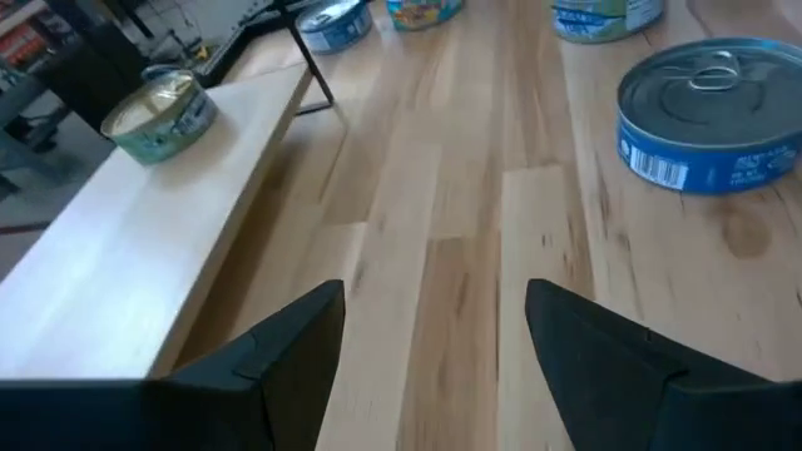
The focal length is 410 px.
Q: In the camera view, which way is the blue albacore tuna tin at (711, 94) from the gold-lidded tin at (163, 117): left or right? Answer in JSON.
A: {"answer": "right"}
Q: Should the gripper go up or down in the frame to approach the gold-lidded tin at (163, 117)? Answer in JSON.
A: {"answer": "up"}
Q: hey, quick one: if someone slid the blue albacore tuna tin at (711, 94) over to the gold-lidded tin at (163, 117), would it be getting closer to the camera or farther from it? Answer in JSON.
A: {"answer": "farther"}
